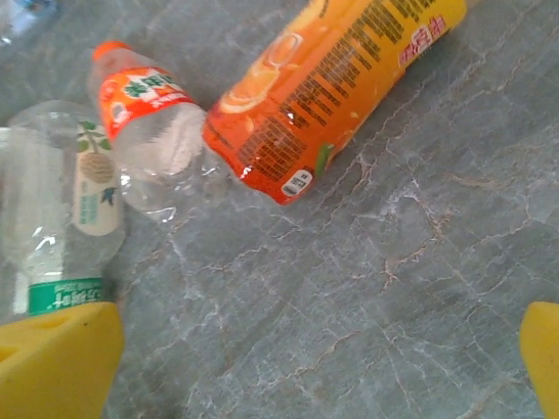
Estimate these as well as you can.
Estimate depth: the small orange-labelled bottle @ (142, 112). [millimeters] In this image, the depth of the small orange-labelled bottle @ (142, 112) is roughly 219 millimeters.
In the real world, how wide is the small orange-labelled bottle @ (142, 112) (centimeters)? The real-world width of the small orange-labelled bottle @ (142, 112) is close to 5.0 centimeters.
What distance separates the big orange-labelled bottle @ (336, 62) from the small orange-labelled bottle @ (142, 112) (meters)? A straight line from the big orange-labelled bottle @ (336, 62) to the small orange-labelled bottle @ (142, 112) would be 0.117 meters long.
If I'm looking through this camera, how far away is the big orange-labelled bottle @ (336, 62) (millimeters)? The camera is separated from the big orange-labelled bottle @ (336, 62) by 167 millimeters.
